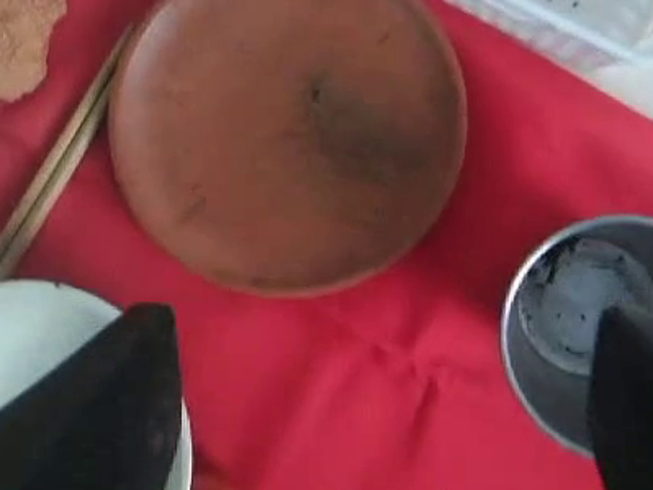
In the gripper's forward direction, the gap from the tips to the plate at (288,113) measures 0.222 meters.
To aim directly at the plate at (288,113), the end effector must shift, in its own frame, down.
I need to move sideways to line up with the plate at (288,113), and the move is 0.039 meters to the left.
